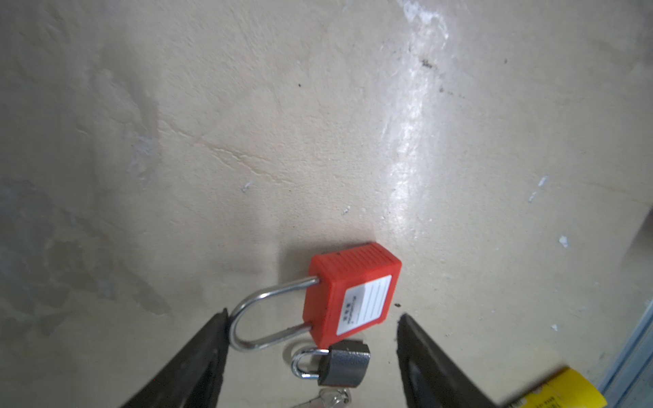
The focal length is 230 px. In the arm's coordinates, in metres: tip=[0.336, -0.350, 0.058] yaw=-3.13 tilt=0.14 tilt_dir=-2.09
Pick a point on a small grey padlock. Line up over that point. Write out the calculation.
Small grey padlock: at (344, 367)
Going straight down, the gripper lands at: (308, 288)
Gap right in the picture ≈ 0.024 m
Gap up in the picture ≈ -0.069 m
Picture right, in the arm's axes = (cos(yaw), sin(yaw)) = (cos(-3.13), sin(-3.13)) = (-1.000, -0.012)
Picture up, in the arm's axes = (-sin(yaw), cos(yaw)) = (0.012, -1.000)
Move = gap right * picture right + gap up * picture up = 0.024 * (-1.000, -0.012) + (-0.069) * (0.012, -1.000) = (-0.025, 0.069) m
Goal = tip + move = (0.336, -0.350) + (-0.025, 0.069) = (0.311, -0.281) m
Distance to move = sqrt((-0.025)^2 + 0.069^2) = 0.073 m
Lined up before moving (within 0.02 m)? 0.073 >= 0.02, so no
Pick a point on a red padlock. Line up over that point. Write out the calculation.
Red padlock: at (353, 289)
Going straight down, the gripper lands at: (308, 288)
Gap right in the picture ≈ 0.021 m
Gap up in the picture ≈ 0.003 m
Picture right, in the arm's axes = (cos(yaw), sin(yaw)) = (cos(-3.13), sin(-3.13)) = (-1.000, -0.012)
Picture up, in the arm's axes = (-sin(yaw), cos(yaw)) = (0.012, -1.000)
Move = gap right * picture right + gap up * picture up = 0.021 * (-1.000, -0.012) + 0.003 * (0.012, -1.000) = (-0.021, -0.003) m
Goal = tip + move = (0.336, -0.350) + (-0.021, -0.003) = (0.315, -0.353) m
Distance to move = sqrt((-0.021)^2 + (-0.003)^2) = 0.021 m
Lined up before moving (within 0.02 m)? 0.021 >= 0.02, so no
